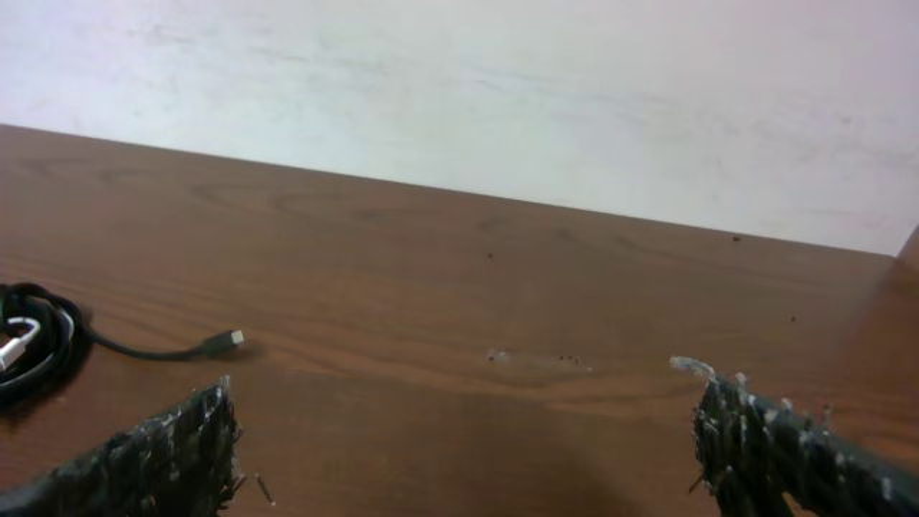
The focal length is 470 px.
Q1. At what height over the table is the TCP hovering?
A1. 16.6 cm

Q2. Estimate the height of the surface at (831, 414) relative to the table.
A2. 0.0 cm

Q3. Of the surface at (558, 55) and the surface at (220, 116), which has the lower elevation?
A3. The surface at (220, 116)

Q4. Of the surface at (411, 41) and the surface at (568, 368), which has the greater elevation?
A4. The surface at (411, 41)

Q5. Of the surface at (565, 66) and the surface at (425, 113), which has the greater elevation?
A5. The surface at (565, 66)

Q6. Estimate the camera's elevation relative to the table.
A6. 24.5 cm

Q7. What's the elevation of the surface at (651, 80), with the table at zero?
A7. 16.9 cm

